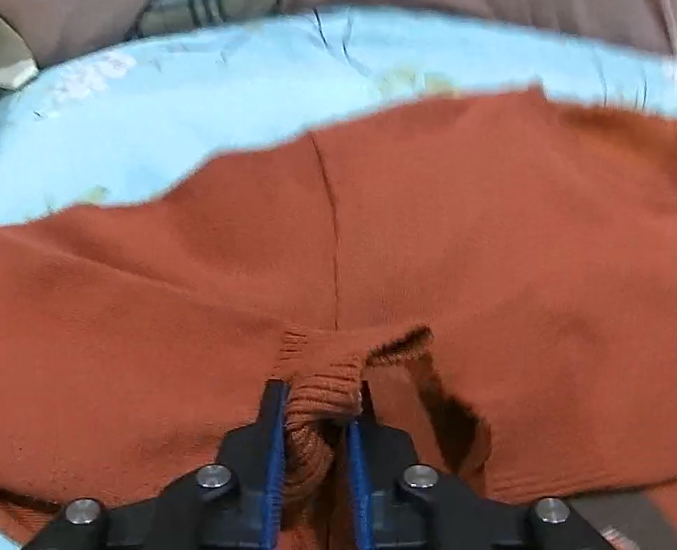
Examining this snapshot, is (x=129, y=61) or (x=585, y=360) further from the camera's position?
(x=129, y=61)

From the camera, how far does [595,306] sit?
172mm

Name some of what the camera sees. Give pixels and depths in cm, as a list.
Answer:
- ribbed cuff [325,383]: 11.2 cm
- blue flowered sheet [157,113]: 24.1 cm

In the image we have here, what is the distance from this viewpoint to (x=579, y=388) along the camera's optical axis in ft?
0.476

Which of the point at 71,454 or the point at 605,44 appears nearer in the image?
the point at 71,454

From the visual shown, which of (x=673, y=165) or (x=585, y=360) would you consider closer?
(x=585, y=360)

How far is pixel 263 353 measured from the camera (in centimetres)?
15.2

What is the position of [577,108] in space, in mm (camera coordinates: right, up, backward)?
(169, 117, -254)

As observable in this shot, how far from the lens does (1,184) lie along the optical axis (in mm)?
209

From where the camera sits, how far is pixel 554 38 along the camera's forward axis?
0.327 m

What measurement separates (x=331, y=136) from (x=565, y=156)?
14.3 centimetres

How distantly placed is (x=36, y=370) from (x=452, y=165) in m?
0.216

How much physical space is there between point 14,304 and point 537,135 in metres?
0.297

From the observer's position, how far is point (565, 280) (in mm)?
181

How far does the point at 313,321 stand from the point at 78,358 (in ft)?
0.307

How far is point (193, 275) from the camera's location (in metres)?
0.174

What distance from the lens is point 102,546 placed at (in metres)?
0.058

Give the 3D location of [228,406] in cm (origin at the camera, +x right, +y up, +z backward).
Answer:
(-3.7, -4.5, -13.9)
